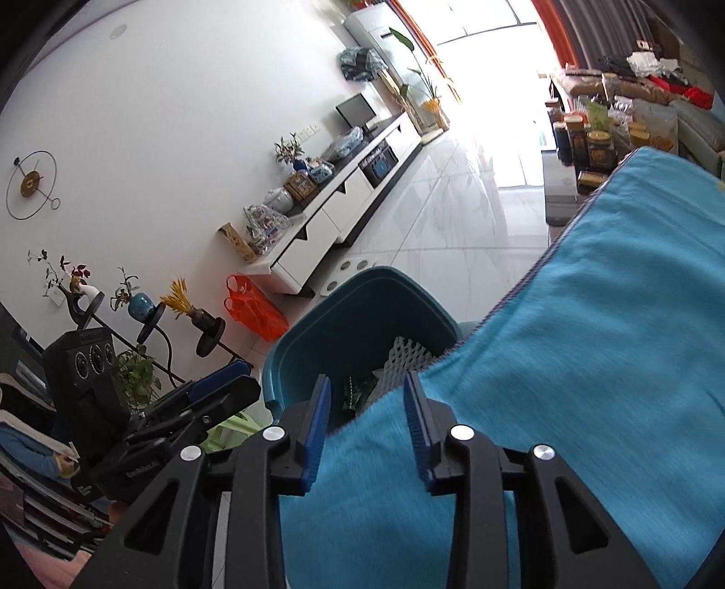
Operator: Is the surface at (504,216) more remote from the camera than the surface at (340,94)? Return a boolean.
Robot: false
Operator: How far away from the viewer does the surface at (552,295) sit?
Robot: roughly 0.4 ft
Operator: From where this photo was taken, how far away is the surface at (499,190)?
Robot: roughly 4.8 ft
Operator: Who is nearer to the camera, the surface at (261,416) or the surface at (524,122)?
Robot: the surface at (261,416)
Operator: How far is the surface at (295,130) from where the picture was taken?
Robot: roughly 5.9 ft
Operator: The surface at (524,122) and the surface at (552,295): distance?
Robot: roughly 9.4 ft
